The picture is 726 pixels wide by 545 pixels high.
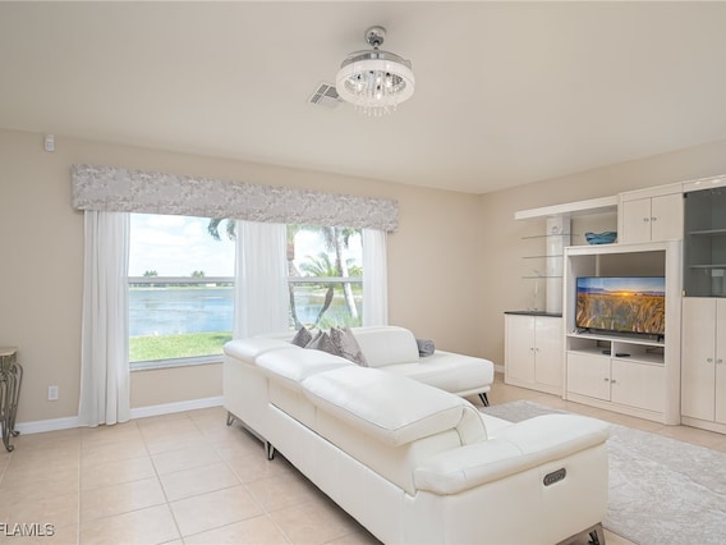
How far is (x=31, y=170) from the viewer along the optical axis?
3965 mm

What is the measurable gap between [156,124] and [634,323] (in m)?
4.75

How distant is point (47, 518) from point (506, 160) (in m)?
4.76

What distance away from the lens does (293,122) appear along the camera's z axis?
372 centimetres

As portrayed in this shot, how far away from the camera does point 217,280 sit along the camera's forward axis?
4863mm

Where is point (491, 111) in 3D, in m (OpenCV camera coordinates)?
(1.00, -1.24, 3.46)

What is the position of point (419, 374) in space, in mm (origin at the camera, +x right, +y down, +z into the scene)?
(517, 918, 4054)

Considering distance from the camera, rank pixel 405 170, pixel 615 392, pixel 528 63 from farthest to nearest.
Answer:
pixel 405 170
pixel 615 392
pixel 528 63

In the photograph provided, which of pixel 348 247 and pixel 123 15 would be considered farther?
pixel 348 247

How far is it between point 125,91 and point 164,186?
1.38 metres

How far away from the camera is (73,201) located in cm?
406

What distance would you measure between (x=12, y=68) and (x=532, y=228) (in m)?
5.42

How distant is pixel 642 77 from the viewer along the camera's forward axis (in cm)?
287

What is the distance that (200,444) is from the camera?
359cm

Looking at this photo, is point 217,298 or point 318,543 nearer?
point 318,543

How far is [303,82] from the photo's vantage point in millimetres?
3003

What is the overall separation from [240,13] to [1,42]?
1.41 meters

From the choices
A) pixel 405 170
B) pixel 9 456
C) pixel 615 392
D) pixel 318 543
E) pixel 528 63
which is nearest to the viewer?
pixel 318 543

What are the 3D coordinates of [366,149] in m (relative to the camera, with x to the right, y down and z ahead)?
(0.04, -1.22, 4.47)

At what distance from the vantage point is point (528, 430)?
1936 millimetres

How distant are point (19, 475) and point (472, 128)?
4.19 meters

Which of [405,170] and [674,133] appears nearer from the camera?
[674,133]

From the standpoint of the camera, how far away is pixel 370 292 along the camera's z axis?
5.64m
